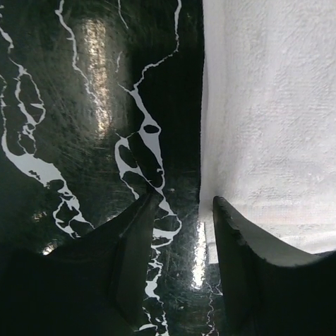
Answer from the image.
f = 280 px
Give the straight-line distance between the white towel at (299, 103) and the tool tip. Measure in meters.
0.077
